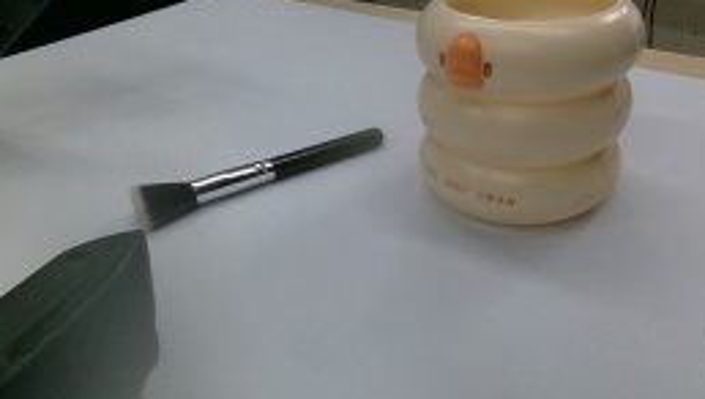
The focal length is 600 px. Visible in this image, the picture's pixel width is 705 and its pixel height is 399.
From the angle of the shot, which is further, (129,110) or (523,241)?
(129,110)

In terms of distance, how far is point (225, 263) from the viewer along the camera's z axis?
0.284 metres

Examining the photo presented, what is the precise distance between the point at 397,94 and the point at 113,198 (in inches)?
8.10

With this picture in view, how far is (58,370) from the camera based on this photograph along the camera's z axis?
2.64 inches

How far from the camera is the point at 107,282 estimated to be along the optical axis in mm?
77

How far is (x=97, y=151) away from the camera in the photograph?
0.394 metres

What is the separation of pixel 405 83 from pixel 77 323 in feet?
1.308

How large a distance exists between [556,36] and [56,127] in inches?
13.92

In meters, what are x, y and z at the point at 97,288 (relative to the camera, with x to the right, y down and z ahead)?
(-0.032, 0.011, 0.075)

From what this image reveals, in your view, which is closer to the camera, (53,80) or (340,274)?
(340,274)

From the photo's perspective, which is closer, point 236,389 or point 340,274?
point 236,389

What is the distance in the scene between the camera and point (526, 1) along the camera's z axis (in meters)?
0.300

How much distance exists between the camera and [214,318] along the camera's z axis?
254 mm

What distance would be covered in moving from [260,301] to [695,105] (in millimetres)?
312

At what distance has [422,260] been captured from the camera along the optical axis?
27.3 cm

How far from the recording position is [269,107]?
43.0cm

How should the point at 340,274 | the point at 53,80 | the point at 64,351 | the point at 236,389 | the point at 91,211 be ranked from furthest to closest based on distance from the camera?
the point at 53,80 > the point at 91,211 > the point at 340,274 > the point at 236,389 > the point at 64,351

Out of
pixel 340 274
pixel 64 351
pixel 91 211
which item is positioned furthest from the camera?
pixel 91 211

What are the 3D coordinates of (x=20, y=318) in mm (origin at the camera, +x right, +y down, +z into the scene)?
(-37, 13, 67)

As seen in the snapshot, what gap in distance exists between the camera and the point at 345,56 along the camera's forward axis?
0.507 meters

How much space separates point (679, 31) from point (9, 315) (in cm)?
160.9

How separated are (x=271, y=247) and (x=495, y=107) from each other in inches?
4.90

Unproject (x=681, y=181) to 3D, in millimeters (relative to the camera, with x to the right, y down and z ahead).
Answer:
(176, -10, 308)
